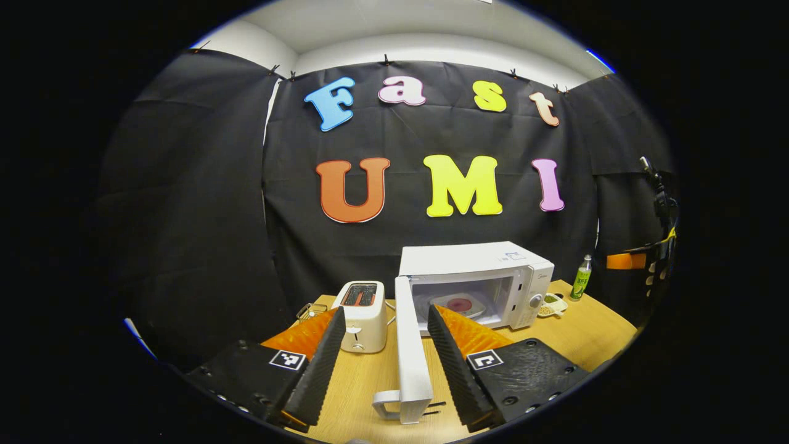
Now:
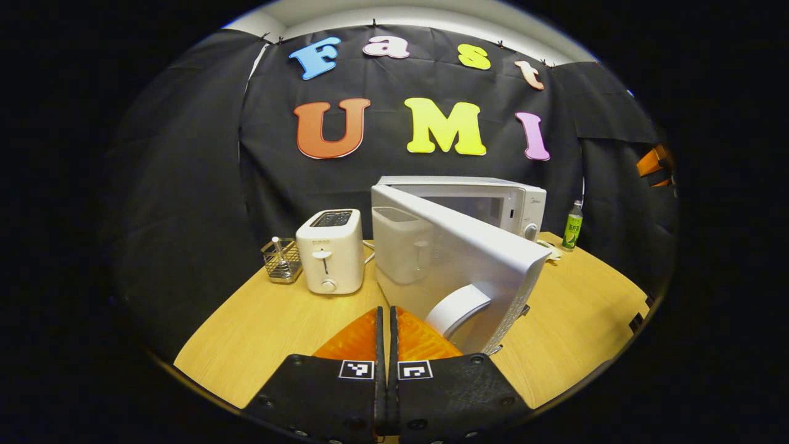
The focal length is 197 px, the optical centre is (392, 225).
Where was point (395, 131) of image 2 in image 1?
[415, 194]
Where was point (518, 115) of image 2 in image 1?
[534, 163]
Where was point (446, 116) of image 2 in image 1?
[464, 174]
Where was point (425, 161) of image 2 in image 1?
[444, 225]
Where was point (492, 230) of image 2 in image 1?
hidden
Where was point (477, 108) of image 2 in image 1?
[494, 162]
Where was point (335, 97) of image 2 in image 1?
[355, 155]
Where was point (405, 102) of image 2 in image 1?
[424, 161]
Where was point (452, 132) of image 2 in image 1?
[470, 192]
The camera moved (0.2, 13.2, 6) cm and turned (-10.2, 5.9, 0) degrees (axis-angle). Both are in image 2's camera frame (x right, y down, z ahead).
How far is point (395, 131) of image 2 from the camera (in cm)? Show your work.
In image 1: (415, 194)
Lens distortion: too large to triangulate
Depth by eye ≈ 67.3 cm
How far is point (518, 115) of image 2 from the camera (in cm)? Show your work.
In image 1: (534, 163)
Lens distortion: too large to triangulate
Depth by eye ≈ 64.3 cm
